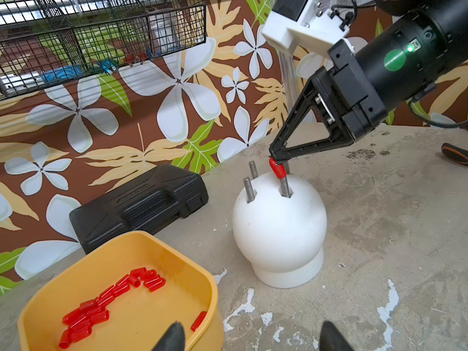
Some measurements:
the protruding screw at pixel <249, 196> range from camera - 28.1 centimeters
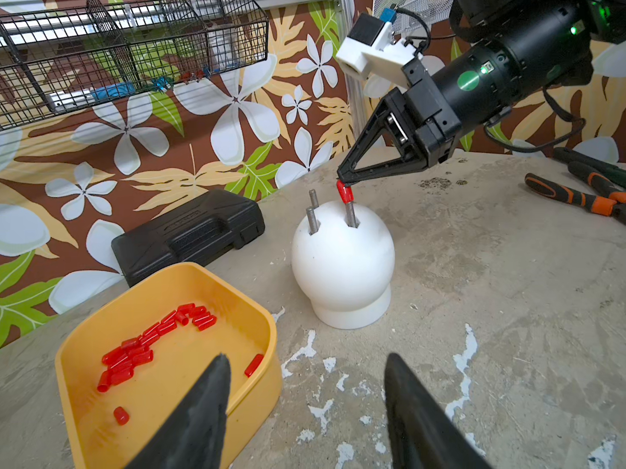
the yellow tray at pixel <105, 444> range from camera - 24.9 centimeters
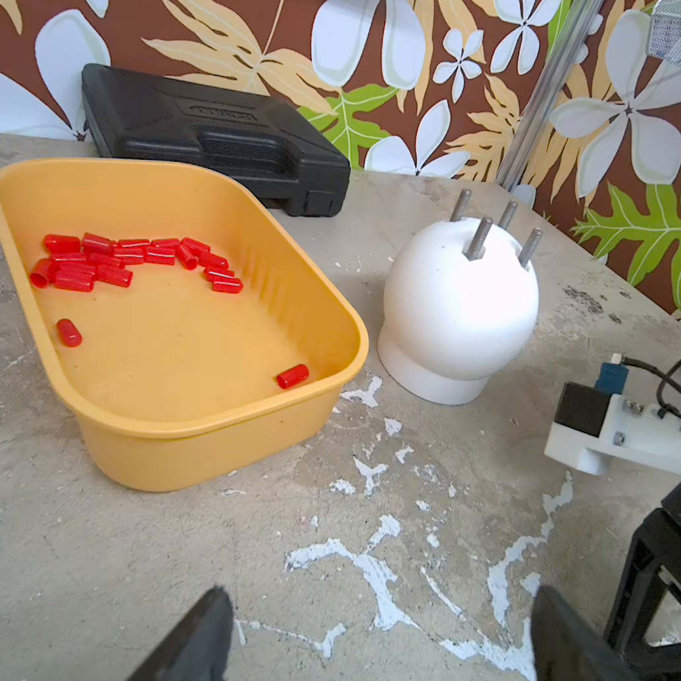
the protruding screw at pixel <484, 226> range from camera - 28.5 centimeters
